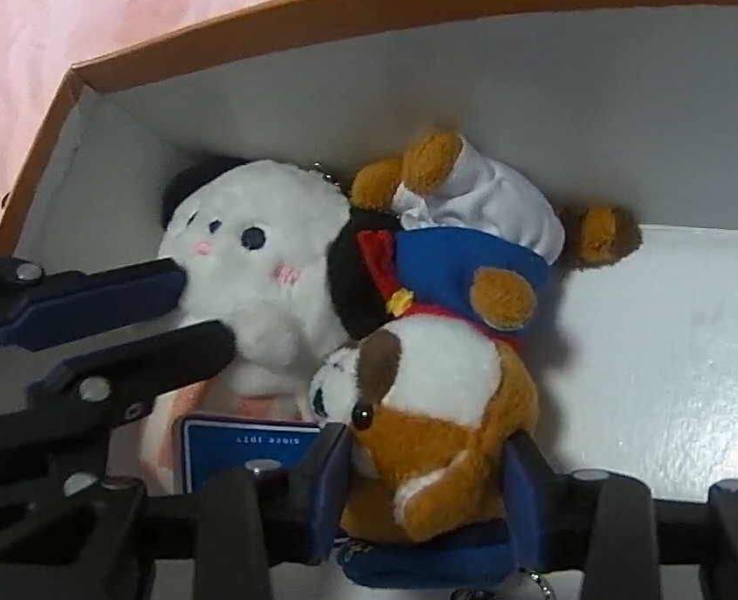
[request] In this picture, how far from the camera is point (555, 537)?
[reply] 9.1 centimetres.
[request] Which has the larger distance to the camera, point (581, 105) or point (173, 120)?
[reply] Point (173, 120).
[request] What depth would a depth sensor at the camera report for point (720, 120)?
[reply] 12.0 centimetres.
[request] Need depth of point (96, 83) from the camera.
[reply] 18.4 centimetres.
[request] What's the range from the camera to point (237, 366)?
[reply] 18.3 centimetres.
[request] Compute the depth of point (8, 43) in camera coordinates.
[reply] 41.7 centimetres.
